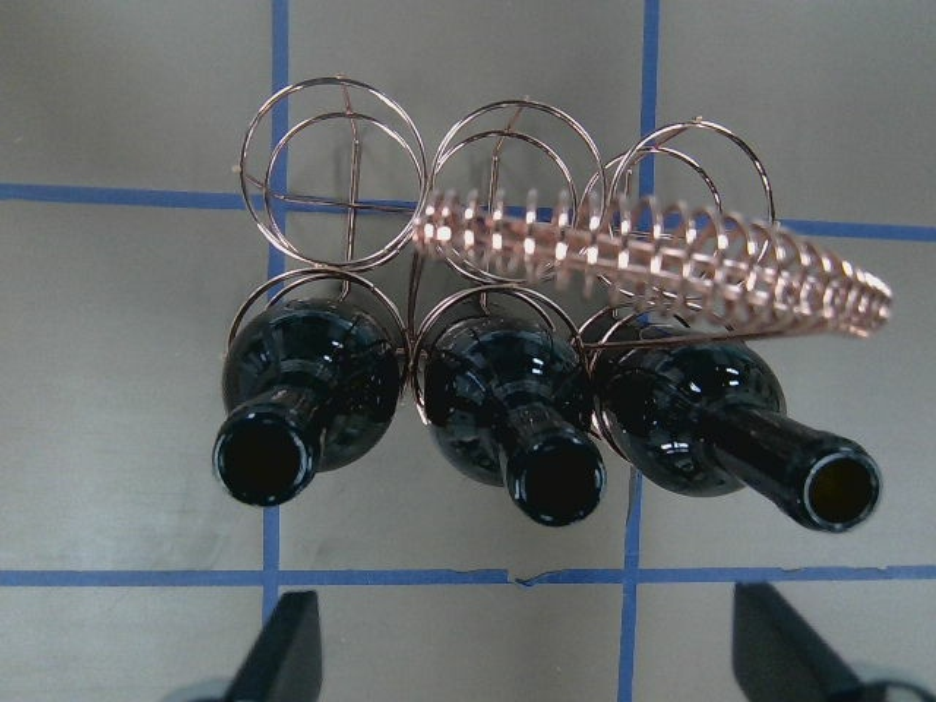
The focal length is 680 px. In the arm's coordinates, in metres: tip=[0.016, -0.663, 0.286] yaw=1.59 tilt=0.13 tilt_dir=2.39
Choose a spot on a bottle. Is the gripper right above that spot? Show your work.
Bottle: at (310, 413)
Where the gripper would land: (452, 440)
Gap right in the picture ≈ -0.054 m
Gap up in the picture ≈ 0.042 m
Picture right, in the arm's axes = (cos(yaw), sin(yaw)) = (cos(1.59), sin(1.59)) = (-0.019, 1.000)
Picture up, in the arm's axes = (-sin(yaw), cos(yaw)) = (-1.000, -0.019)
Move = gap right * picture right + gap up * picture up = -0.054 * (-0.019, 1.000) + 0.042 * (-1.000, -0.019) = (-0.041, -0.055) m
Goal = tip + move = (0.016, -0.663) + (-0.041, -0.055) = (-0.025, -0.718) m
Distance to move = sqrt((-0.041)^2 + (-0.055)^2) = 0.069 m
Lined up (within 0.02 m)? 0.069 >= 0.02, so no
